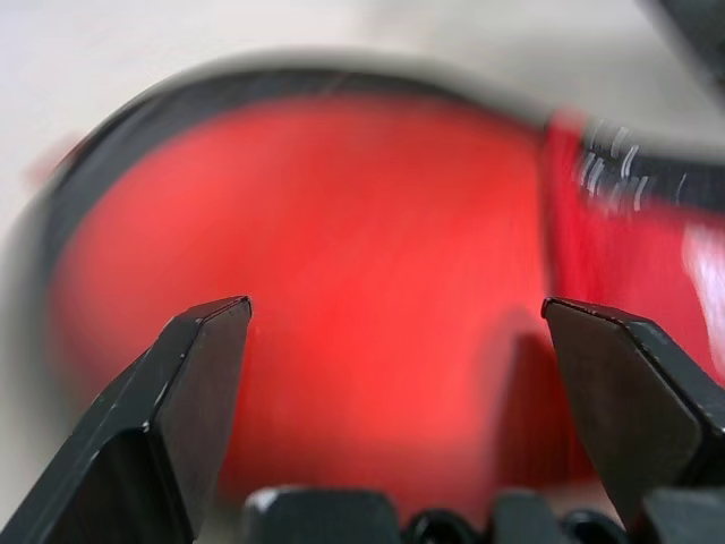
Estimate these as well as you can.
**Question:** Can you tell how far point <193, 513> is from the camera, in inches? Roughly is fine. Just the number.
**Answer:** 3

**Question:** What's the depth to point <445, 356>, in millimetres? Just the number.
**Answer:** 109

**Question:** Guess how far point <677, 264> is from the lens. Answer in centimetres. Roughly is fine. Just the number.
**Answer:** 12

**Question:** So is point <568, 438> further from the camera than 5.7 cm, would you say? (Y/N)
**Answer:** Y.

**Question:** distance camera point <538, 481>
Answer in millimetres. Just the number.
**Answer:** 91

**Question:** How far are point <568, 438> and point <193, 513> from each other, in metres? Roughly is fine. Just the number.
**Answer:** 0.08

